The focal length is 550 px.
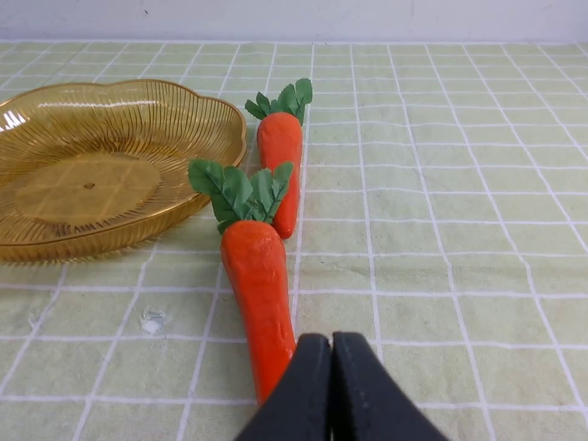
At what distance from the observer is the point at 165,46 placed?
740mm

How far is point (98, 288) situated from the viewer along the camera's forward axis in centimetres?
34.9

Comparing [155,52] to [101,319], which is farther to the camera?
[155,52]

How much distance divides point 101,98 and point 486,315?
381 millimetres

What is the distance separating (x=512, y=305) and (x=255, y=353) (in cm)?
15.9

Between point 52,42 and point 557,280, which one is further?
point 52,42

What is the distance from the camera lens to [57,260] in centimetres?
36.8

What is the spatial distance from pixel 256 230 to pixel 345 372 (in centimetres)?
23.4

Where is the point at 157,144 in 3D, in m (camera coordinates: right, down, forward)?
(-0.120, -0.067, 0.496)

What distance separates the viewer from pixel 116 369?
0.970 ft

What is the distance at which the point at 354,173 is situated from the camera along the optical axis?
0.46m

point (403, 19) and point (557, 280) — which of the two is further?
point (403, 19)

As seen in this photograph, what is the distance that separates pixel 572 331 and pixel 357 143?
0.26m

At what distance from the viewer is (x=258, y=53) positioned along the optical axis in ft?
2.34

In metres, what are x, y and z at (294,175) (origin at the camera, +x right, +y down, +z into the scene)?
(0.000, -0.033, 0.406)

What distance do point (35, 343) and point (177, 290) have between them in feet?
0.27

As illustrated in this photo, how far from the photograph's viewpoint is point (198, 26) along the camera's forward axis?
75.6 centimetres

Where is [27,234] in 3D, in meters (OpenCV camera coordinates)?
(-0.185, 0.010, 0.394)

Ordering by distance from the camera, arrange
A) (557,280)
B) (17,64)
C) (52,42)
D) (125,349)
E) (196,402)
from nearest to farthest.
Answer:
(196,402) < (125,349) < (557,280) < (17,64) < (52,42)

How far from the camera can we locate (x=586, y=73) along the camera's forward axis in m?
0.63

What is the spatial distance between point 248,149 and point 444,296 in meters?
0.23

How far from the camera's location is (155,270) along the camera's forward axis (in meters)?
0.36

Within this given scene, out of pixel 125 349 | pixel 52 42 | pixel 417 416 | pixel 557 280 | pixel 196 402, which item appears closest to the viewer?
pixel 417 416
